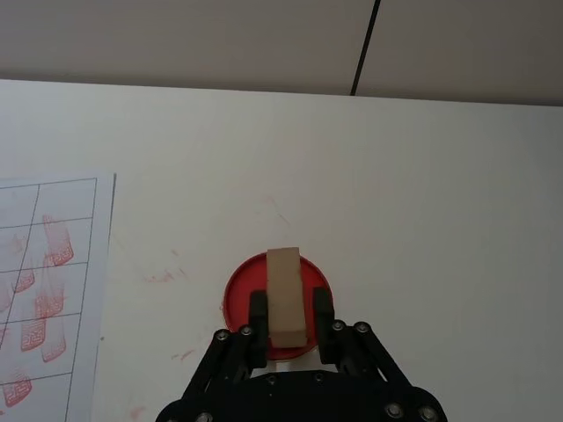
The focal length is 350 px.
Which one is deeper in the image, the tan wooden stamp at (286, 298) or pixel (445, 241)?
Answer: Pixel (445, 241) sits farther back.
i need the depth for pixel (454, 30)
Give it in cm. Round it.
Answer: 29 centimeters.
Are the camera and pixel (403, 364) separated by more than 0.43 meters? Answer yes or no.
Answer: No.
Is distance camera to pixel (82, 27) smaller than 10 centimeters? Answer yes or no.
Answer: No.
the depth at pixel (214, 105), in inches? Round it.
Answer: Approximately 12 inches.
